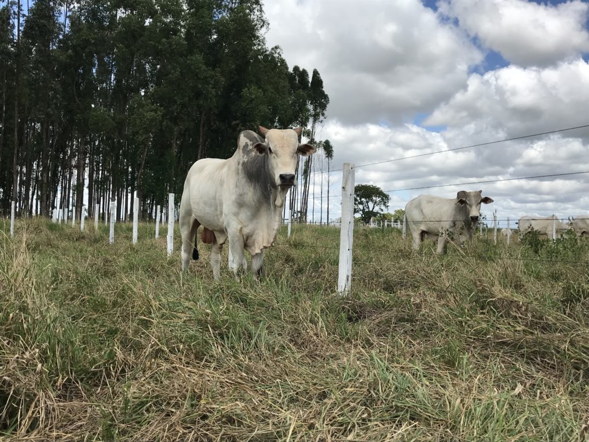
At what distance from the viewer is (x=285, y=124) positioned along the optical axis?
28.8 m

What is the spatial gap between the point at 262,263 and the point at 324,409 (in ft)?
9.75

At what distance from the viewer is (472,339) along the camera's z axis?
3.08m

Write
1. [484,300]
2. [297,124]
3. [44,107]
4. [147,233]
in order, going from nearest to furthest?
[484,300], [147,233], [44,107], [297,124]

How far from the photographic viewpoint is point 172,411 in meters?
2.19

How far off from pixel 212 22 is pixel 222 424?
26.7m

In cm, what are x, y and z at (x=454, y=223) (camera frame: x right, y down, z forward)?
(370, 6, 998)

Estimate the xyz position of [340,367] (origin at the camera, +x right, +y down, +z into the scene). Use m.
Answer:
(0.27, 0.88, 2.58)

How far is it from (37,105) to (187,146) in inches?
378

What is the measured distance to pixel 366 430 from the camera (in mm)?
2021

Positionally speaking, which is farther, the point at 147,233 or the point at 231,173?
the point at 147,233

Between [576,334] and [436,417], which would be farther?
[576,334]

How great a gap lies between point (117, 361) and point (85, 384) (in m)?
0.22

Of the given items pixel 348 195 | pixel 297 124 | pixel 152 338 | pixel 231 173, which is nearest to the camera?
pixel 152 338

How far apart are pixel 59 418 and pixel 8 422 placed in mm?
228

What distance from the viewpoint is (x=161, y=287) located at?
162 inches

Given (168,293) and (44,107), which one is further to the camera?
(44,107)

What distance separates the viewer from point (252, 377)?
2.48 m

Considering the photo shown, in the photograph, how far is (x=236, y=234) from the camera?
16.2ft

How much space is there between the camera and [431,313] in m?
3.44

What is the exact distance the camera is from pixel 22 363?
7.90 feet

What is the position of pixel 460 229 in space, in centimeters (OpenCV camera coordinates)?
(379, 19, 985)

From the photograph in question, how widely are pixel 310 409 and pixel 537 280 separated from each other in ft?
11.8
